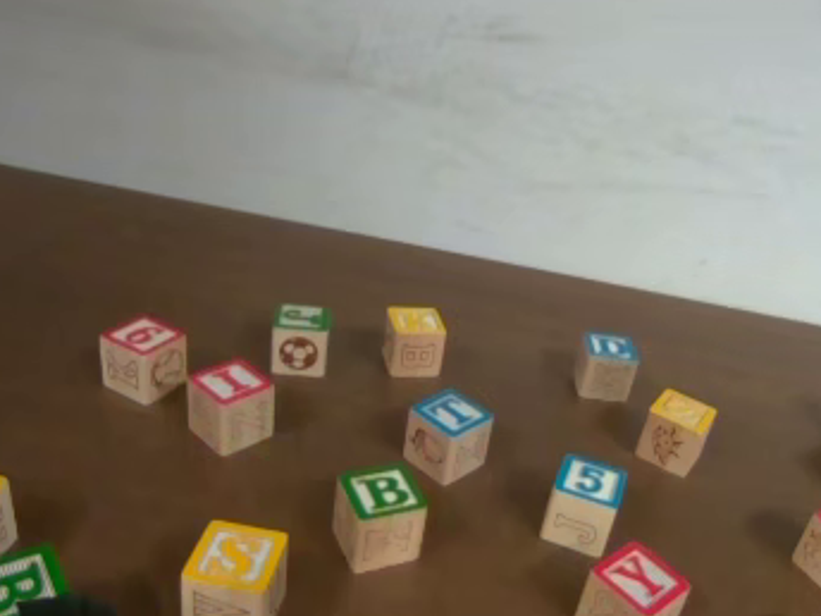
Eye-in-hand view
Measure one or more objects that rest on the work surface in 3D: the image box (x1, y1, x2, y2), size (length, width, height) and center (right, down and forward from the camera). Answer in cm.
wooden alphabet block: [332, 463, 427, 573]; [3.3, 2.9, 3.1]; [-1.5, 9.0, 32.7] cm

